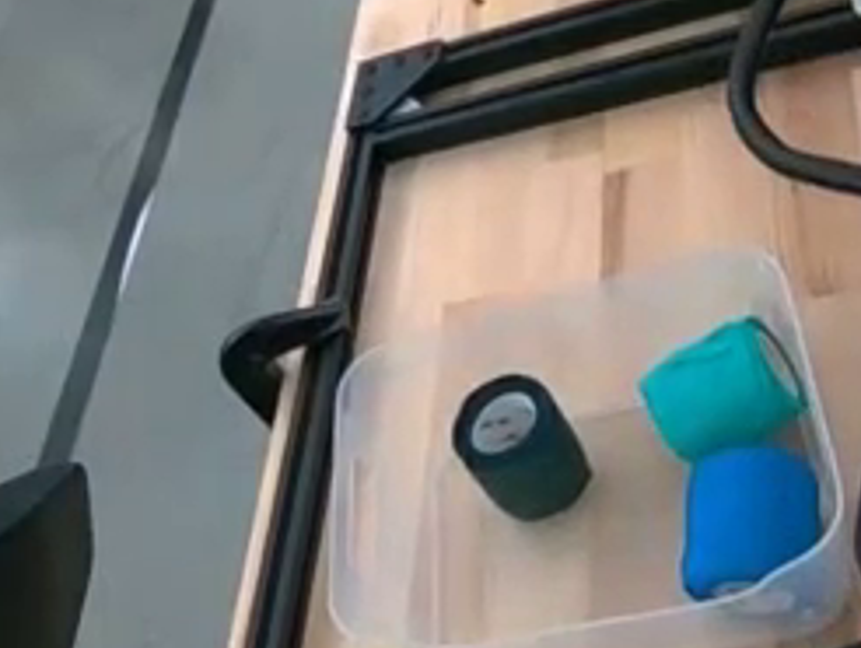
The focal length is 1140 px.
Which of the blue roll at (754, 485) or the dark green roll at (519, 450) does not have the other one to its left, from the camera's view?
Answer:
the dark green roll
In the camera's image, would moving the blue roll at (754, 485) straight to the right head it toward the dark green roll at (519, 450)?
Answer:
no
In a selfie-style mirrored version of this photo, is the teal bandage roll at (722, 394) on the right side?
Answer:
no
